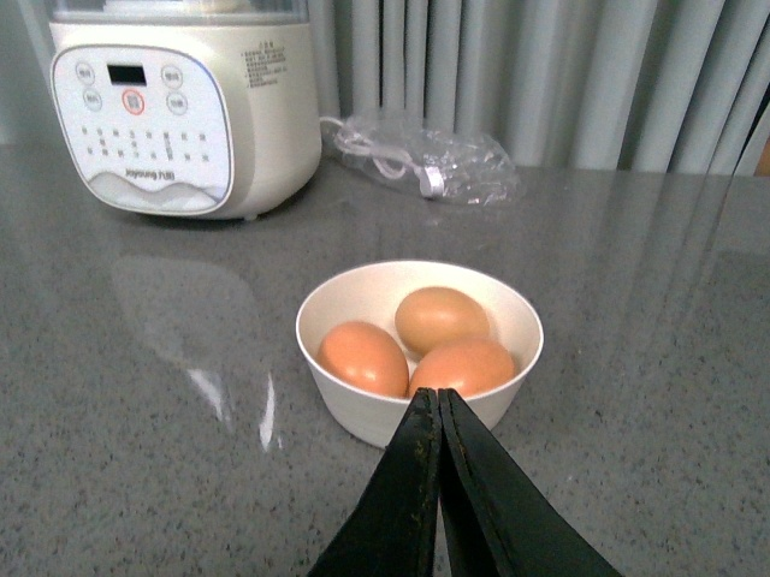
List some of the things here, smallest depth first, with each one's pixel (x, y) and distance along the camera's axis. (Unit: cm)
1. brown egg: [471, 366], 20.9 cm
2. brown egg: [365, 356], 21.9 cm
3. brown egg: [428, 317], 25.2 cm
4. white bowl: [373, 293], 27.9 cm
5. white rice cooker: [187, 108], 36.2 cm
6. white power cable: [392, 162], 55.3 cm
7. clear plastic bag: [394, 149], 55.7 cm

